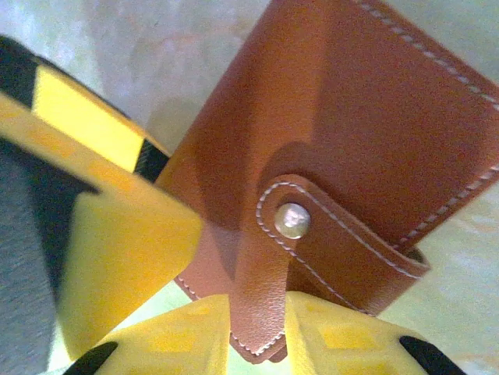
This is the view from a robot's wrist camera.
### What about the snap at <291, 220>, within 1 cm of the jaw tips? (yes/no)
No

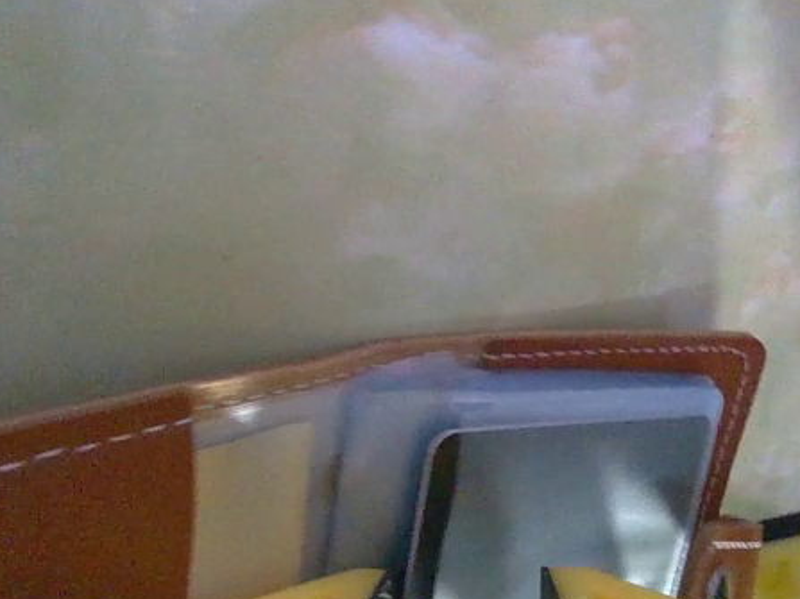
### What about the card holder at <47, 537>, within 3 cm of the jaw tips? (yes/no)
No

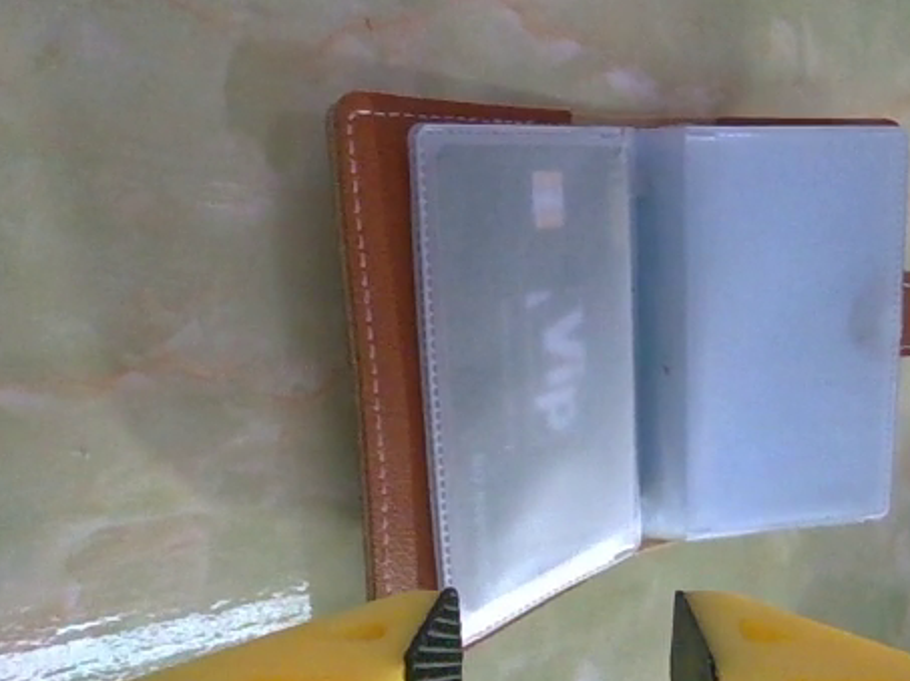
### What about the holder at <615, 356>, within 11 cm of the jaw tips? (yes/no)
Yes

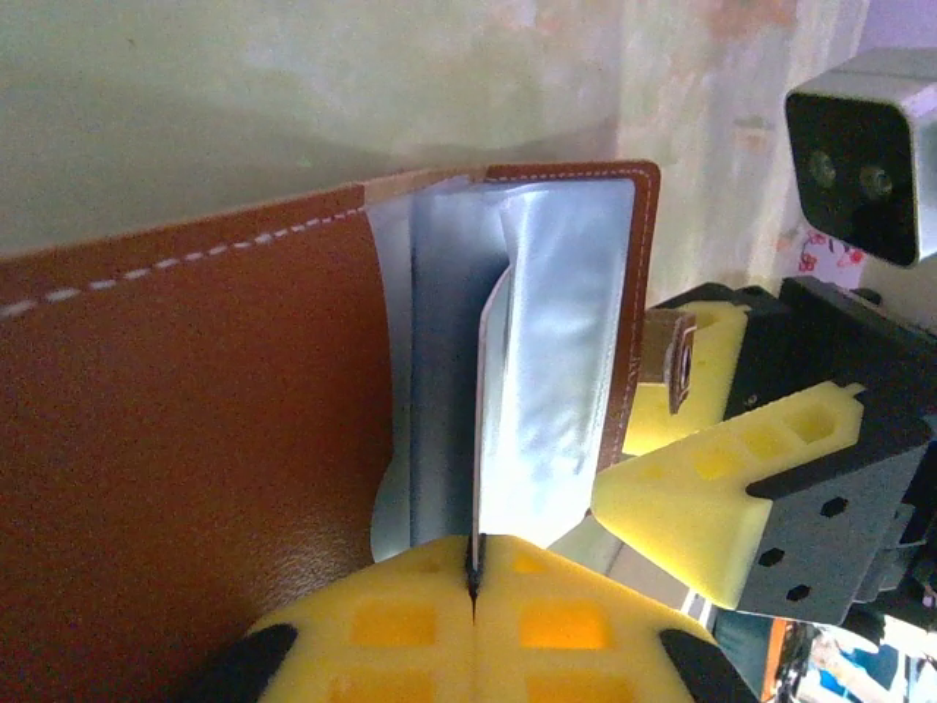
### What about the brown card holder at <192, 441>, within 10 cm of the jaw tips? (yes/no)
Yes

